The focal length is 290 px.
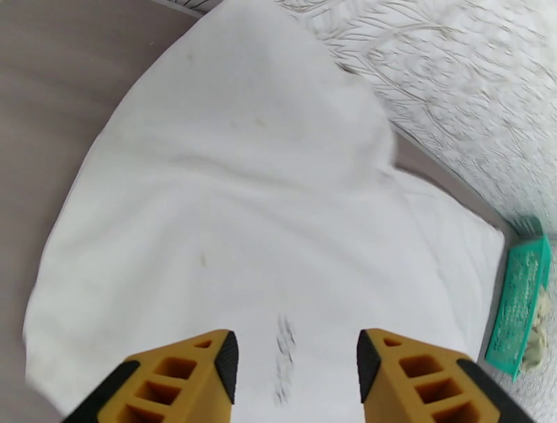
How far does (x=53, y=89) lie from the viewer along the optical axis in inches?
4.73

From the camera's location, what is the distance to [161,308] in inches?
6.21

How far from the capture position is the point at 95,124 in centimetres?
13.8

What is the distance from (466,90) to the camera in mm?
205

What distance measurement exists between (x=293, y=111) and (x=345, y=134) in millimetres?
56

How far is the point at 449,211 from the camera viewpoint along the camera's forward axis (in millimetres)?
357

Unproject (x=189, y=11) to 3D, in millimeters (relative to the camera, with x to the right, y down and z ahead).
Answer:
(-72, -143, 169)

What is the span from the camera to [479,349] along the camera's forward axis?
0.48 m

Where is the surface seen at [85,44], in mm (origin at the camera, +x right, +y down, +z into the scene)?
(-131, -105, 129)

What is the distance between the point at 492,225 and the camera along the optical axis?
1.565 feet

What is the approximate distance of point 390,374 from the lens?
0.198 feet

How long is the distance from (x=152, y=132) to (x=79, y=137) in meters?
0.05

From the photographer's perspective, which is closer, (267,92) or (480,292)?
(267,92)

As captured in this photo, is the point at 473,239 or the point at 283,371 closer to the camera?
the point at 283,371

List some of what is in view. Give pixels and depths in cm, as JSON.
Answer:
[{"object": "teal basket", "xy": [518, 306], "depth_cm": 46.8}]

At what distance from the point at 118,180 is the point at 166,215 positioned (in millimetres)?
36

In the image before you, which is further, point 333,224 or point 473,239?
point 473,239

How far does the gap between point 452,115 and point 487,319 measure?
0.50 metres
